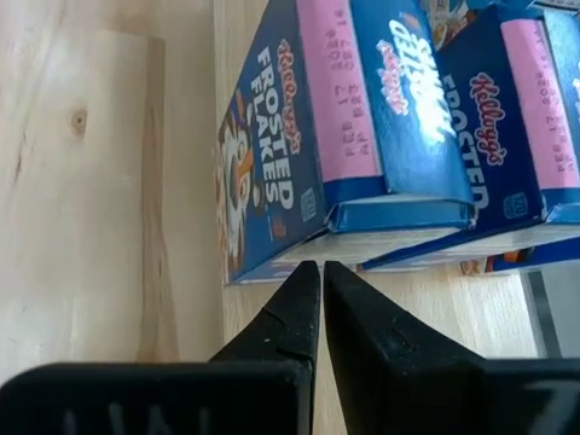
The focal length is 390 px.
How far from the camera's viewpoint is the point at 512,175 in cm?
11.4

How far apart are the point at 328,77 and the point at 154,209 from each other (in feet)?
0.561

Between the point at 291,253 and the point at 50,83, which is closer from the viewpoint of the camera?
the point at 291,253

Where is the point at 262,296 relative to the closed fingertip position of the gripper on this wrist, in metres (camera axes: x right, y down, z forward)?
(-0.024, 0.021, 0.084)

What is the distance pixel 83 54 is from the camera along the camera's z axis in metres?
0.242

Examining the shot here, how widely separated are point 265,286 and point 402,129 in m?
0.126

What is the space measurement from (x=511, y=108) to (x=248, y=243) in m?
0.094

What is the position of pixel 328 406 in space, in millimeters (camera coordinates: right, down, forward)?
(19, 92, 190)

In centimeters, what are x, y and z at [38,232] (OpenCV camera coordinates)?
(-13.4, 0.8, 20.7)

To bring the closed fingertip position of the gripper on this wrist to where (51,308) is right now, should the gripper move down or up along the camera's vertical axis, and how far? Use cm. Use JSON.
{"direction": "down", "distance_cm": 2.9}

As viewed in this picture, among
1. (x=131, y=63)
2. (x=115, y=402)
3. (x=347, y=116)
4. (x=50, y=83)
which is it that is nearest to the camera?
(x=115, y=402)

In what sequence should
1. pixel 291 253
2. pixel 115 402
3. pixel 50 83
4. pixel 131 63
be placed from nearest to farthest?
pixel 115 402 → pixel 291 253 → pixel 50 83 → pixel 131 63

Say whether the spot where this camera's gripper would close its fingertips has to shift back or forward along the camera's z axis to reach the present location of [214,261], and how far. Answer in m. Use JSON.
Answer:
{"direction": "forward", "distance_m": 0.126}

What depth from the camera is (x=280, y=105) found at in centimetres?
10.4

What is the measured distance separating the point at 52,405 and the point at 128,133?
0.743ft

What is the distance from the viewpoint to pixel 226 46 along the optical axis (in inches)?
8.90

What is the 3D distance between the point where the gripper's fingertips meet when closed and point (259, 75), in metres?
0.066

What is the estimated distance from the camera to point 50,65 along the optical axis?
0.763 feet

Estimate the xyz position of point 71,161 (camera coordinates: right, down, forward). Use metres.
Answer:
(-0.124, -0.032, 0.223)

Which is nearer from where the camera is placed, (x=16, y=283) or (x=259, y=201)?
(x=259, y=201)

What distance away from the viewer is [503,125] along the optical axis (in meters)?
0.119

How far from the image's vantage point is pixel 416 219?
88 millimetres

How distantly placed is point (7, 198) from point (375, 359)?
220 millimetres

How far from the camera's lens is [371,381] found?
0.218 feet

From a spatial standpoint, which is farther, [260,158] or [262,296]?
[262,296]

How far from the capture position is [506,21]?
0.392ft
